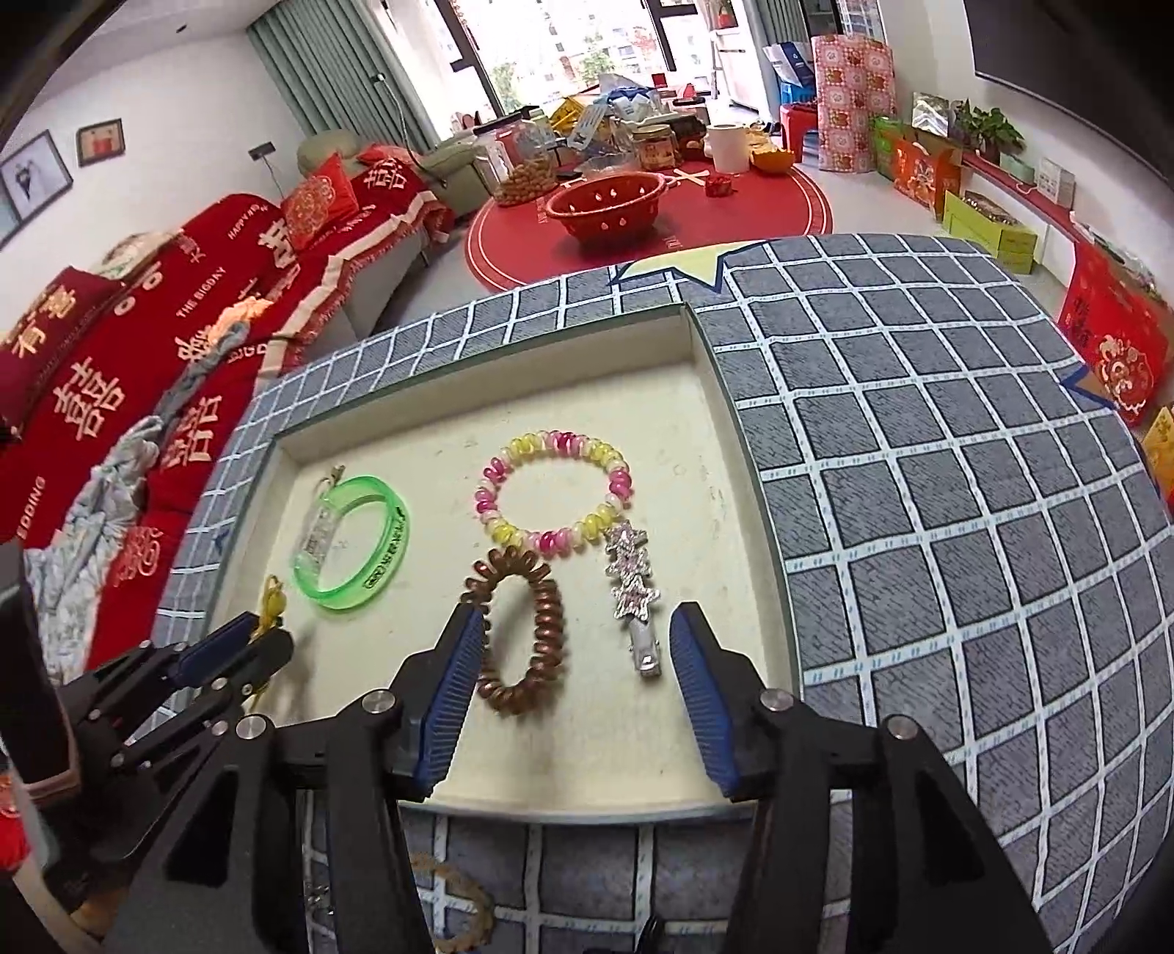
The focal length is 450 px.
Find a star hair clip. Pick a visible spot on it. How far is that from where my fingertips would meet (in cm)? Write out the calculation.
Where the fingertips would meet: pixel (578, 626), depth ≈ 12.9 cm
Star hair clip: pixel (629, 568), depth ≈ 16.8 cm
Forward = object depth − fingertip depth = 16.8 − 12.9 = 3.9 cm
Right of the fingertips ≈ 2.0 cm
Down from the fingertips ≈ -1.1 cm
Distance = √(forward² + right² + down²) = √(3.9² + 2.0² + (-1.1)²) = 4.5 cm
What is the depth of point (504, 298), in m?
0.327
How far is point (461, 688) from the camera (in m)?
0.097
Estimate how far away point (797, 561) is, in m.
0.153
